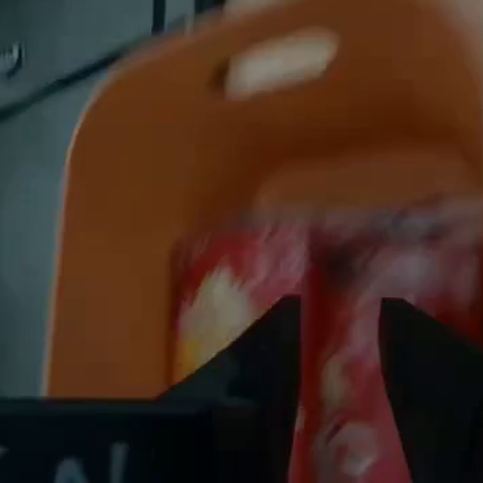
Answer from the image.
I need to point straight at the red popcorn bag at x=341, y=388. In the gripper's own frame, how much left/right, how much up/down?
0.3 cm to the right, 5.5 cm down

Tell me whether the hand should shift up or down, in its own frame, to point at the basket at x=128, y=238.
down

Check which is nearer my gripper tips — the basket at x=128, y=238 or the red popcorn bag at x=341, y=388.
red popcorn bag

